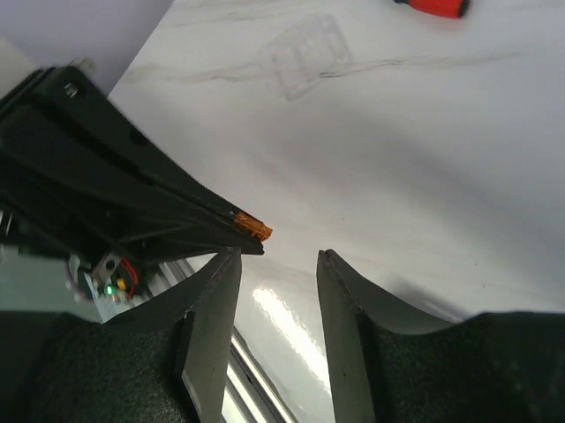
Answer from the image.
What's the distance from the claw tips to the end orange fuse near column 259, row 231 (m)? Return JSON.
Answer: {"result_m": 0.029}
